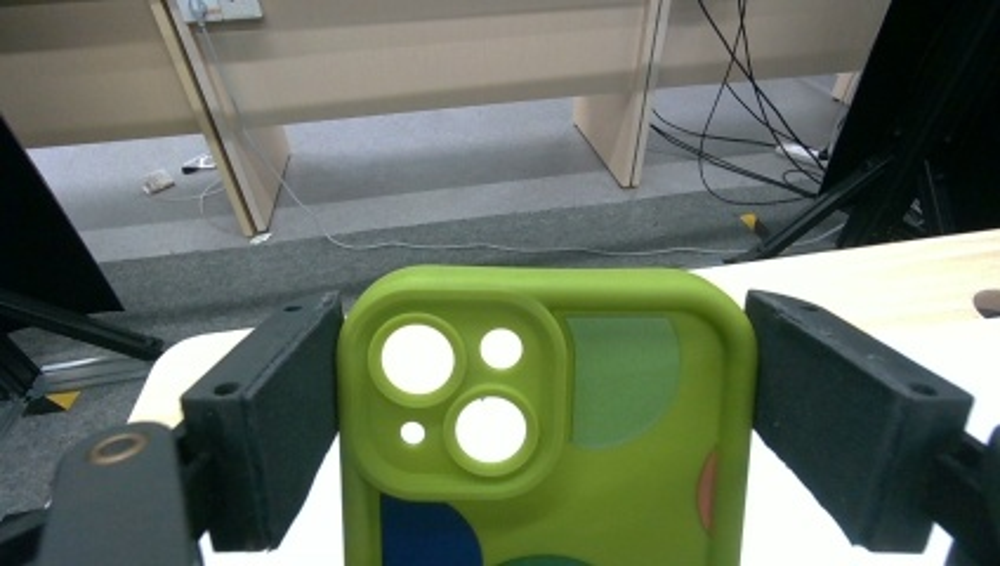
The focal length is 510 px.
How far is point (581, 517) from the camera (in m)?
0.084
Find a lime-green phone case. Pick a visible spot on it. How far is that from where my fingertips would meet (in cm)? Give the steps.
Where the fingertips would meet: at (542, 317), depth: about 11.4 cm
Lime-green phone case: at (595, 357), depth: about 8.1 cm
Forward = object depth - fingertip depth = 8.1 - 11.4 = -3.3 cm
Right of the fingertips: about 0.6 cm
Down from the fingertips: about 0.4 cm
Distance = sqrt(forward^2 + right^2 + down^2) = sqrt((-3.3)^2 + 0.6^2 + 0.4^2) = 3.4 cm
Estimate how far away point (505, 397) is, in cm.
8.0
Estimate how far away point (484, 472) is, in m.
0.080
